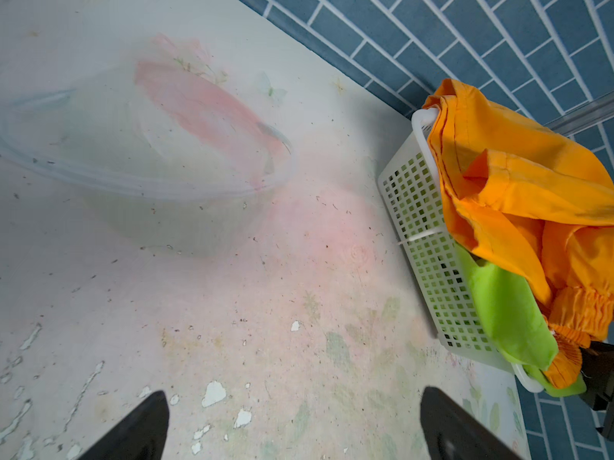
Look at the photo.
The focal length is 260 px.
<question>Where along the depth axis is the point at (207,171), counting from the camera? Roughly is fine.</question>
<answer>27 centimeters</answer>
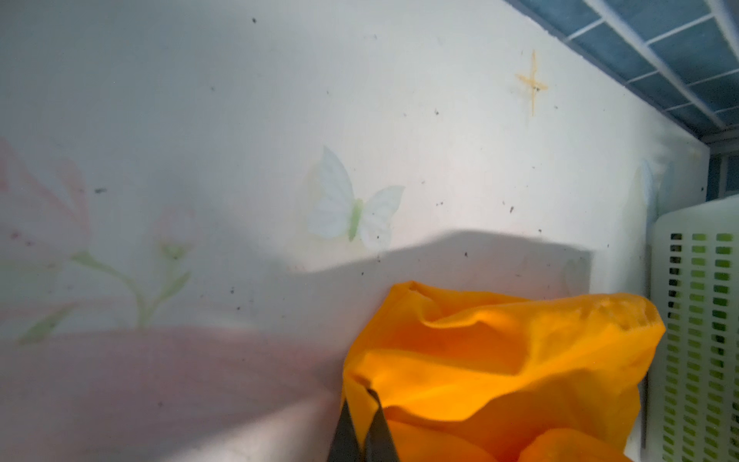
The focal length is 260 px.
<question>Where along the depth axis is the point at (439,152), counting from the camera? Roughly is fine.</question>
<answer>13 centimeters</answer>
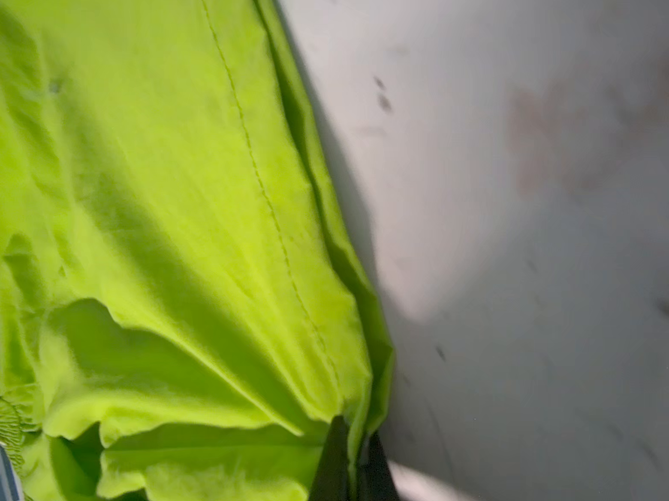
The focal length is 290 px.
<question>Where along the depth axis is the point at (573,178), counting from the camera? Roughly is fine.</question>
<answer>6 centimeters</answer>
